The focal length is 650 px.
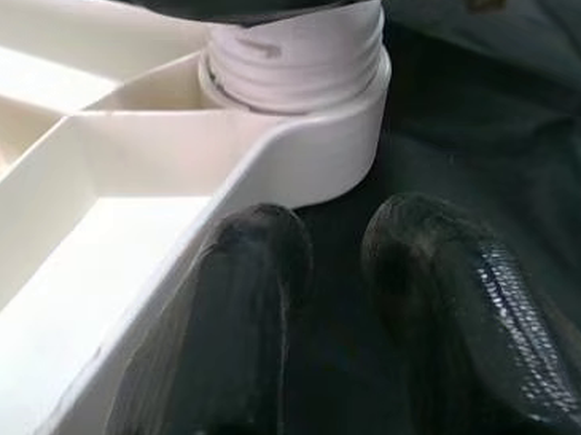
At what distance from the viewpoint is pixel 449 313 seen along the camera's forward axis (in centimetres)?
6.9

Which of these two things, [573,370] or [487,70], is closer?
[573,370]

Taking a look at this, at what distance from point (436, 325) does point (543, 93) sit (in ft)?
0.669

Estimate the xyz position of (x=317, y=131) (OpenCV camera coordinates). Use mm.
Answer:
(7, -24, 180)

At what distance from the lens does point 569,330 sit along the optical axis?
6.7cm

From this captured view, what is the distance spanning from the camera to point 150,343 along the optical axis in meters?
0.070

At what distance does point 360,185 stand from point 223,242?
0.137 metres

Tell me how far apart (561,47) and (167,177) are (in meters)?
0.177

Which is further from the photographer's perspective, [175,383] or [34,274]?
[34,274]

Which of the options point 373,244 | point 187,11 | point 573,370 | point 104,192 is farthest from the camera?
point 104,192

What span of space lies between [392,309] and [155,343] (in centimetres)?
3.0

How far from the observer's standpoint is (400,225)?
83mm

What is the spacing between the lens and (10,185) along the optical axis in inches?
6.29

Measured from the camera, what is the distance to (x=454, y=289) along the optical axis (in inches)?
2.75

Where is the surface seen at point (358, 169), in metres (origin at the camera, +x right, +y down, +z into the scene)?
(0.021, -0.015, 0.199)

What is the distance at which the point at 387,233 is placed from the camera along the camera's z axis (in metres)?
0.084

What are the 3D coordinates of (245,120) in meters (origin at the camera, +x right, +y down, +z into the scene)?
(-0.012, -0.026, 0.176)

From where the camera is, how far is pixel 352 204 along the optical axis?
0.692ft

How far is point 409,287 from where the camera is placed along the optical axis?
0.258ft

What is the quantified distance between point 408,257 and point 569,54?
218 mm

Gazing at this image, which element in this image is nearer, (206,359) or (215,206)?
(206,359)

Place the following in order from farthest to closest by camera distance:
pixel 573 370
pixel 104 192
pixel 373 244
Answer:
1. pixel 104 192
2. pixel 373 244
3. pixel 573 370

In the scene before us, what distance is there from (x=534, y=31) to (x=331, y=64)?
0.139 m
